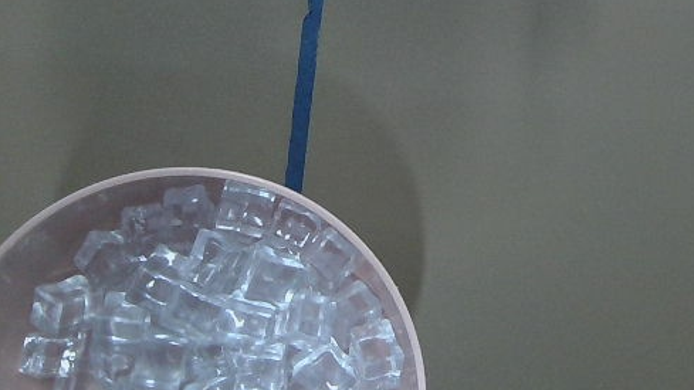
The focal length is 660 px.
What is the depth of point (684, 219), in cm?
38.6
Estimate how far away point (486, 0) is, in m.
0.375
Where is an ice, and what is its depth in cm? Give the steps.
Location: (58, 308)
Opposite edges: (59, 282), (59, 335)
Size in pixels = 335 - 282 = 53 px
Actual size ≈ 2.5 cm
Depth = focal length × actual size / size in pixels = 660 × 2.5 / 53 = 31.1 cm
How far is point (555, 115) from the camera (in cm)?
38.0
